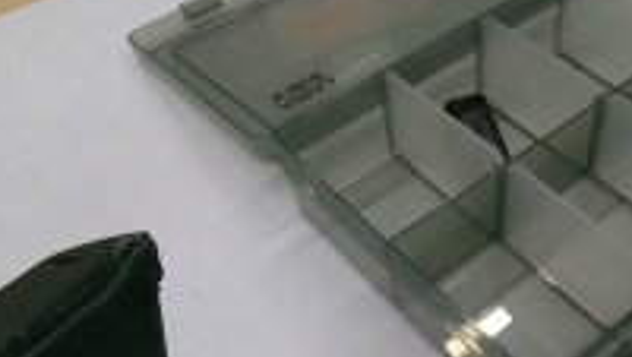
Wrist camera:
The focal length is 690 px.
Operator: How much further away from here is point (64,184) than point (447,229)?
A: 9 cm
B: 18 cm
Robot: A: 9 cm
Operator: How much further away from here is point (295,229) than point (406,248)?
A: 12 cm
B: 17 cm
C: 8 cm
D: 6 cm
Robot: D: 6 cm
Operator: How much further away from here is point (4,165) than point (342,93)?
A: 13 cm
B: 9 cm
C: 6 cm
D: 19 cm
Robot: C: 6 cm
Operator: In three-dimensional space, how far apart are point (342,93) and point (295,229)?
A: 2 cm
B: 3 cm
C: 5 cm
D: 1 cm
Robot: C: 5 cm
Operator: depth from camera for point (77,216)
A: 15 cm
B: 29 cm
Robot: B: 29 cm
Operator: What is the distance between point (406,248) and point (64,184), measured point to point?
A: 8 cm
B: 34 cm
C: 16 cm
Robot: C: 16 cm
